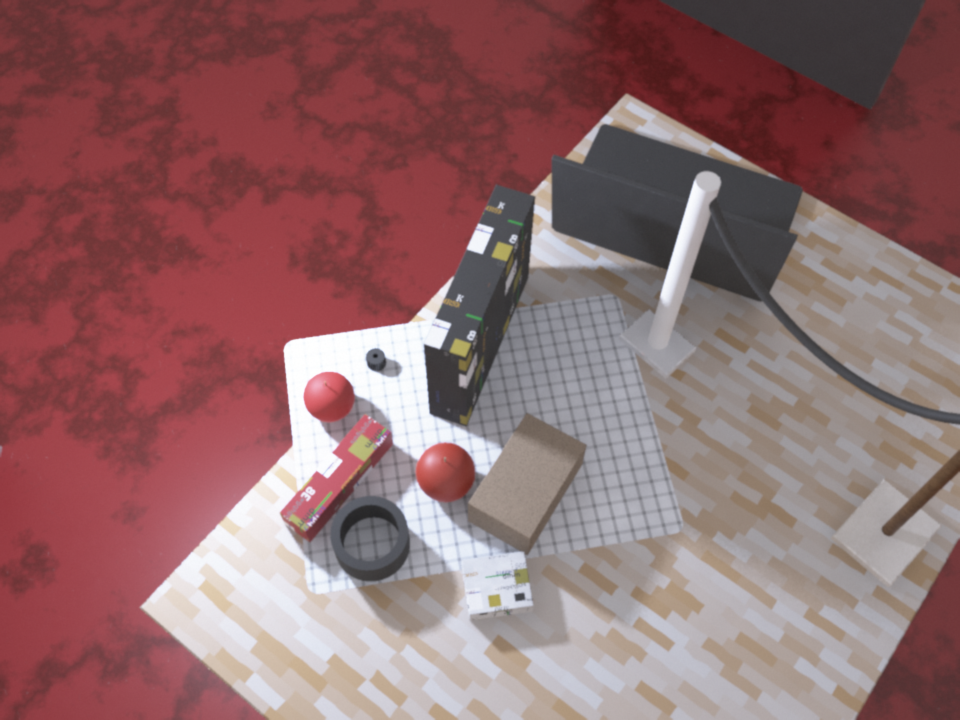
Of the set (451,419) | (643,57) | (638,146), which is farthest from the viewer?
(643,57)

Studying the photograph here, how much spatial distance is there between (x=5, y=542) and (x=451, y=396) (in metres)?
1.120

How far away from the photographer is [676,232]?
1.469 meters

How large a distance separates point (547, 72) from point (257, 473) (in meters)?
1.263

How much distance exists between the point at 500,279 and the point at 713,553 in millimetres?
461

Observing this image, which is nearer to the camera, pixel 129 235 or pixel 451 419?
pixel 451 419

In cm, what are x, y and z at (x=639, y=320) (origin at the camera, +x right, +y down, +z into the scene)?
(23.6, -5.9, 152.9)

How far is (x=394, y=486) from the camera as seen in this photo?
1.415m

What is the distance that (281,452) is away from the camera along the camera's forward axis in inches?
82.89

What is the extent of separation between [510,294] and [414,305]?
2.746 feet

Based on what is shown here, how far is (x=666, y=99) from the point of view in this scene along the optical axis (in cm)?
258.1

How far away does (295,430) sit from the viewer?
4.772 feet

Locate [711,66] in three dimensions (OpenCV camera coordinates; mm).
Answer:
(591, -749, 2636)

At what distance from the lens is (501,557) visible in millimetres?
1338

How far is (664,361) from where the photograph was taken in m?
1.496

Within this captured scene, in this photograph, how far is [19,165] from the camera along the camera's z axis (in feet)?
8.082

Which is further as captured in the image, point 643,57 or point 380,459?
point 643,57
